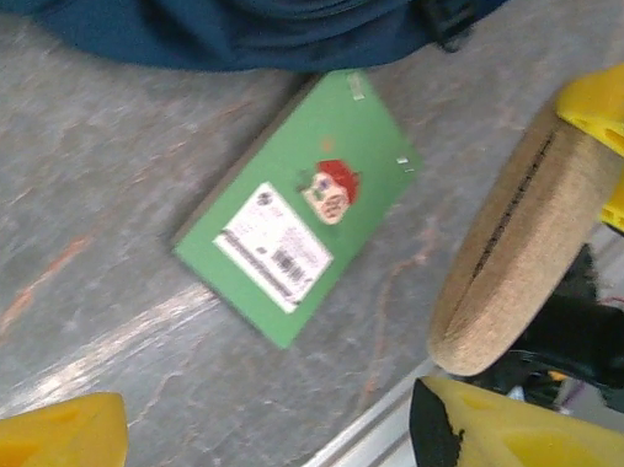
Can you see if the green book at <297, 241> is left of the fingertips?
No
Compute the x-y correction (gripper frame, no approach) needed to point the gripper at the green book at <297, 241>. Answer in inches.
Right 0.6 inches / down 2.1 inches
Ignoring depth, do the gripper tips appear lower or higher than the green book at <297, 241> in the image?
Lower
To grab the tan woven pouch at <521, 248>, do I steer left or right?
Right
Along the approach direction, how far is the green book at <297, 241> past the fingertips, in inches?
6.5 inches
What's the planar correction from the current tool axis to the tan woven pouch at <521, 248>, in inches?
Right 4.3 inches / down 1.1 inches
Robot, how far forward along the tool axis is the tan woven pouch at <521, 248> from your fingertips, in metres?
0.115 metres
